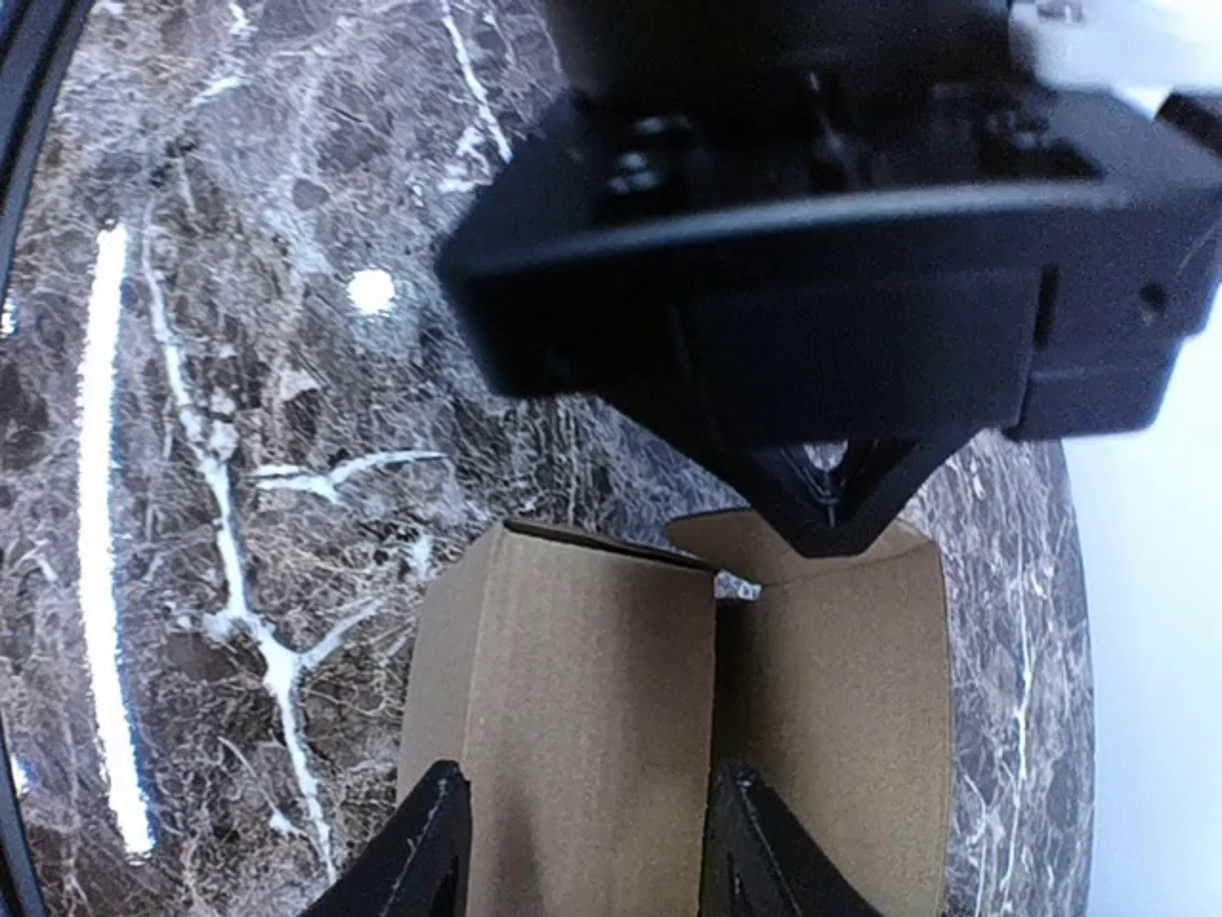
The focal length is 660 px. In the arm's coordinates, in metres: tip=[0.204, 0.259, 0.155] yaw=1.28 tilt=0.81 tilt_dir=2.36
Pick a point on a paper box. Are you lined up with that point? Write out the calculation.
Paper box: at (573, 650)
Spot straight below the gripper: (513, 747)
Gap right in the picture ~ 0.015 m
Gap up in the picture ~ 0.021 m
Picture right, in the arm's axes = (cos(yaw), sin(yaw)) = (cos(1.28), sin(1.28)) = (0.287, 0.958)
Picture up, in the arm's axes = (-sin(yaw), cos(yaw)) = (-0.958, 0.287)
Move = gap right * picture right + gap up * picture up = 0.015 * (0.287, 0.958) + 0.021 * (-0.958, 0.287) = (-0.016, 0.020) m
Goal = tip + move = (0.204, 0.259) + (-0.016, 0.020) = (0.188, 0.279) m
Length of the move = sqrt((-0.016)**2 + 0.020**2) = 0.026 m
Lined up (within 0.02 m)? 0.026 >= 0.02, so no
